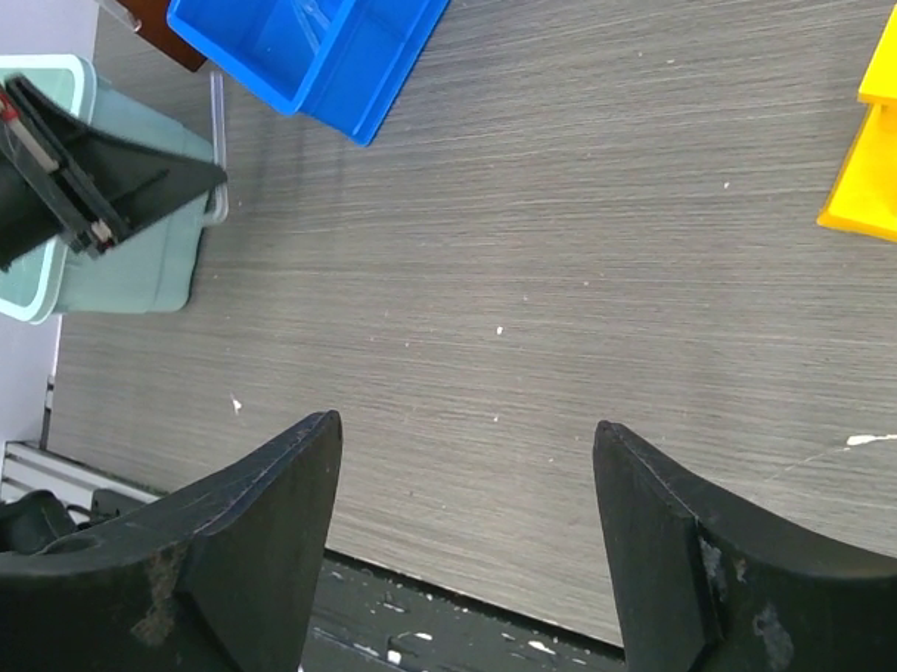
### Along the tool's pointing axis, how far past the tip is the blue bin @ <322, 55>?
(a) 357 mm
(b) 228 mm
(a) 357 mm

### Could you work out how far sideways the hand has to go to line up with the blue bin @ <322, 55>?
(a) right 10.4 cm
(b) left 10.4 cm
(b) left 10.4 cm

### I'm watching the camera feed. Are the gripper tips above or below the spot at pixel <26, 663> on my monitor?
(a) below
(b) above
(b) above

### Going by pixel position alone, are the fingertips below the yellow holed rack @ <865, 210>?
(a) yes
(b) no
(a) yes

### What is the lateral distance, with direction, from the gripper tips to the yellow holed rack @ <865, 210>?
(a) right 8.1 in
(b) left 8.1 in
(a) right 8.1 in

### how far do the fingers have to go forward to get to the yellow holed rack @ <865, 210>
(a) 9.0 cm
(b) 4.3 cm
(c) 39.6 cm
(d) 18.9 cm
(d) 18.9 cm

